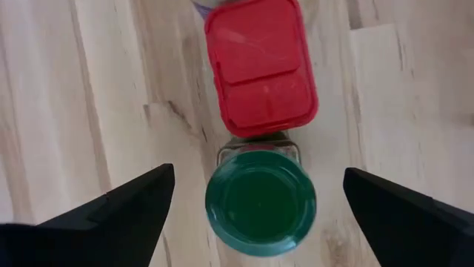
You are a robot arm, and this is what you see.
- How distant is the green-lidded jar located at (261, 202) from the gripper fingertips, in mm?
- Approximately 17 mm
